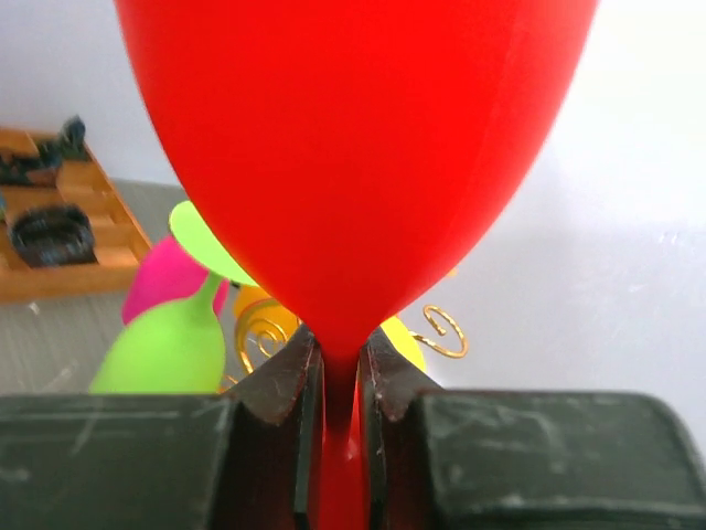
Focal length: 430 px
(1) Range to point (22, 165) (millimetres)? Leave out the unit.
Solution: 630
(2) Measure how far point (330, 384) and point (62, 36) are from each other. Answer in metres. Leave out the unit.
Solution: 0.821
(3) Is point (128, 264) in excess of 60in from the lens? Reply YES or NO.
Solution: NO.
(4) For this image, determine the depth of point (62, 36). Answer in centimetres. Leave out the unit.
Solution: 67.5
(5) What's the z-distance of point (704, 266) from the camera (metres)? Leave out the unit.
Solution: 0.599
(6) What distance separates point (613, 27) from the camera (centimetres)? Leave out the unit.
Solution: 66.2
